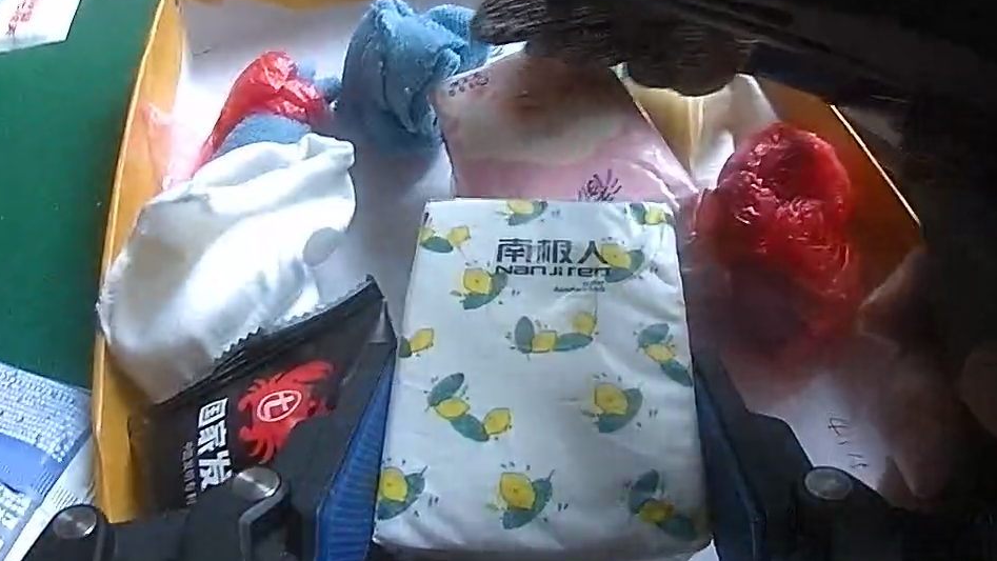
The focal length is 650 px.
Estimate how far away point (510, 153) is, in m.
0.178
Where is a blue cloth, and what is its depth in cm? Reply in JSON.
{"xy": [399, 56], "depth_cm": 20.8}
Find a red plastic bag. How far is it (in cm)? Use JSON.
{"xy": [773, 217], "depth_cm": 18.7}
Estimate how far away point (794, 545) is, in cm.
6.9
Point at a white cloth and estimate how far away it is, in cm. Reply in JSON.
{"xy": [218, 256], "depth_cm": 14.8}
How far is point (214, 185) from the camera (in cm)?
16.1
